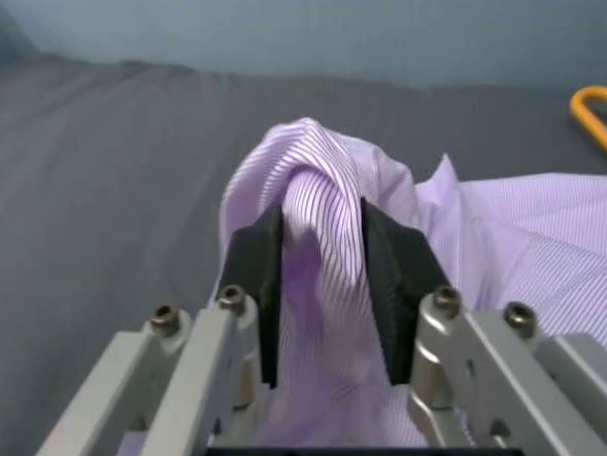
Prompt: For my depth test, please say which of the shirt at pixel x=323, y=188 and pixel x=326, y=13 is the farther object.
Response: pixel x=326, y=13

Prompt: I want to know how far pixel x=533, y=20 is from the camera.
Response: 428 mm

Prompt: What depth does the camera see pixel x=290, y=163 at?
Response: 157 mm

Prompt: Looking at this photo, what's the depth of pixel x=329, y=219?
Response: 146 mm

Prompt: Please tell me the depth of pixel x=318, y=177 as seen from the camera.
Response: 153 mm

